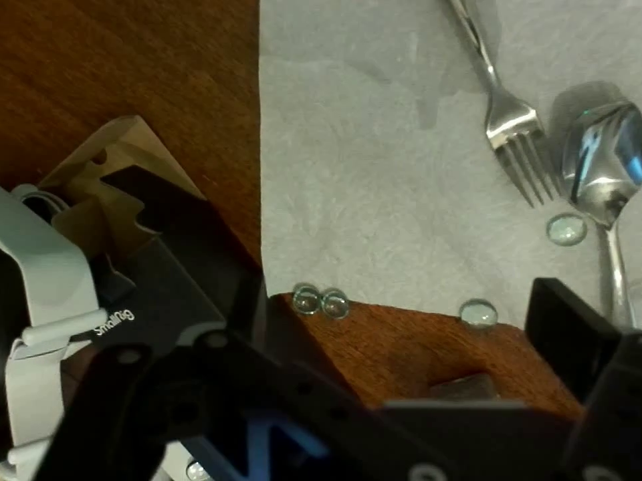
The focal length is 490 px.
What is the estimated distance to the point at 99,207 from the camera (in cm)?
31.1

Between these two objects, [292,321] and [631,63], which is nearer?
[631,63]

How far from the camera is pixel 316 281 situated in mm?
314

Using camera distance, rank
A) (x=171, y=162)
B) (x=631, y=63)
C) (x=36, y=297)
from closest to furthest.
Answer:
(x=36, y=297) → (x=631, y=63) → (x=171, y=162)

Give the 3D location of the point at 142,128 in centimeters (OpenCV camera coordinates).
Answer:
(-10.9, -6.9, 29.6)

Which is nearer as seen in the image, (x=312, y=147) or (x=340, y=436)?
(x=340, y=436)

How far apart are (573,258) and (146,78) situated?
26.7 cm

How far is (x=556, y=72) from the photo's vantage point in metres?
0.25

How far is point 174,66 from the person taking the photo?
0.28 meters

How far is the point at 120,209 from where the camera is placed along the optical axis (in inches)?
11.32

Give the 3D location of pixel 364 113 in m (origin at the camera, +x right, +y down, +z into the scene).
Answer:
(0.023, -0.070, 0.271)

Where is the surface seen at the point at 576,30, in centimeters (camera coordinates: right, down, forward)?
(12.1, -10.0, 23.9)

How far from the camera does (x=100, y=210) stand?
1.018ft

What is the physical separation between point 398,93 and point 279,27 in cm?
7.3

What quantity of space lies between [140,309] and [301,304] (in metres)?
0.10

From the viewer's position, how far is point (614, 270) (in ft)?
0.90

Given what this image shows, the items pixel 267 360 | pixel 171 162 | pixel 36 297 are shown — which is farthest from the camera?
pixel 171 162

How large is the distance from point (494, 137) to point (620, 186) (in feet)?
0.21

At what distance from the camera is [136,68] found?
0.943ft

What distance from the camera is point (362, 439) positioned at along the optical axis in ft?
0.25

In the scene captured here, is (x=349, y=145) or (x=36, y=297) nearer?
(x=36, y=297)

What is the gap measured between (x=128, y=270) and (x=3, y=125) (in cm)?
15.5

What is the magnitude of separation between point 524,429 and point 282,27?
0.765 ft
